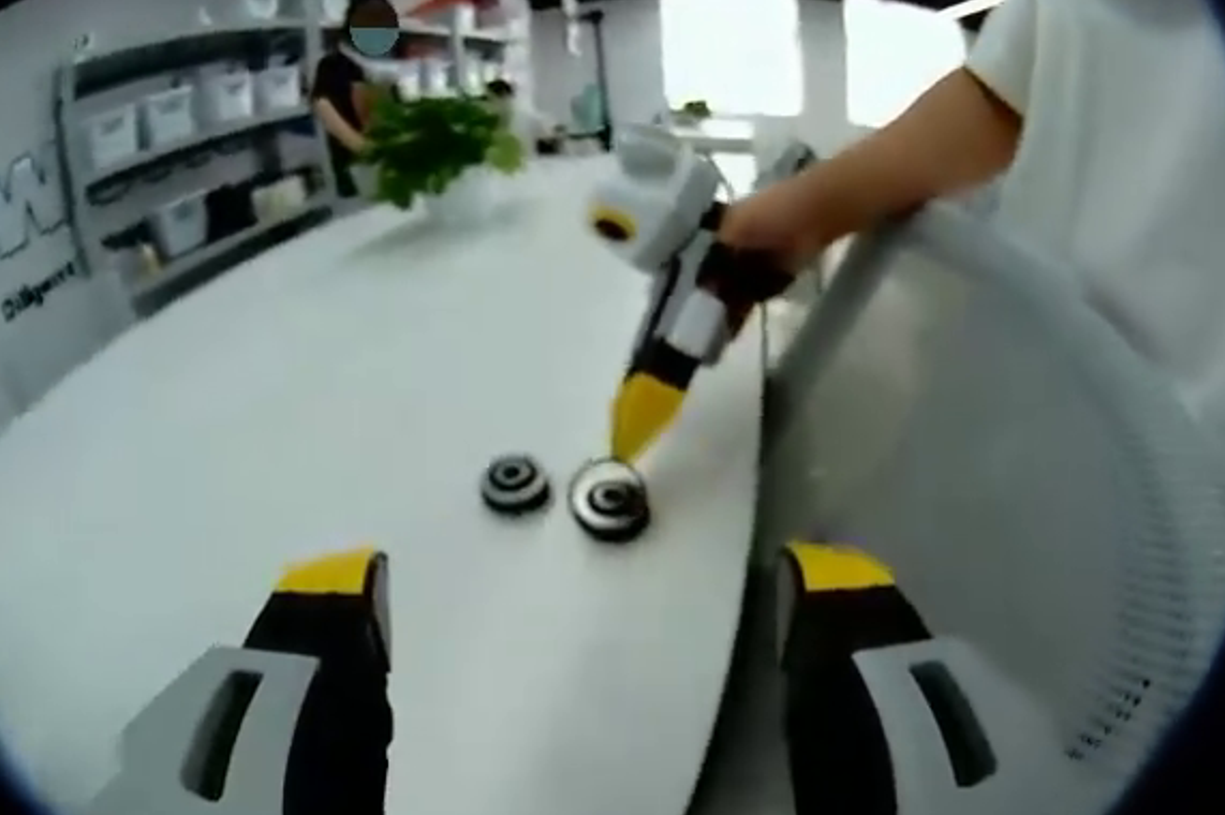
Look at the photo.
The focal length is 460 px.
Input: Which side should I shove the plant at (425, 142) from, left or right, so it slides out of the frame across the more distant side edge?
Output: left
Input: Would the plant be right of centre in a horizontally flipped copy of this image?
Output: yes
